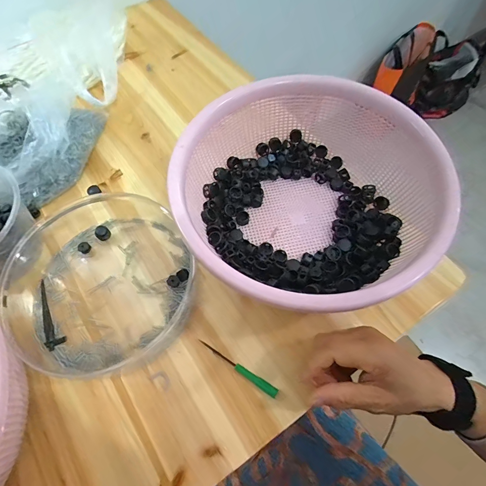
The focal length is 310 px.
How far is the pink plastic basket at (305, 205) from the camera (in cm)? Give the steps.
Edge pixels: (167, 192), (460, 192)
Actual span parallel to the image plane ≈ 33.1 cm
Span in pixels = 460 - 167 = 293 px
Depth = focal length * actual span / span in pixels = 310 * 33.1 / 293 = 35.0 cm
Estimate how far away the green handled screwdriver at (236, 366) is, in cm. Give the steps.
Edge pixels: (199, 340), (277, 394)
Actual span parallel to the image plane ≈ 9.9 cm
Span in pixels = sqrt((277 - 199)^2 + (394 - 340)^2) = 95 px
Depth = focal length * actual span / span in pixels = 310 * 9.9 / 95 = 32.3 cm
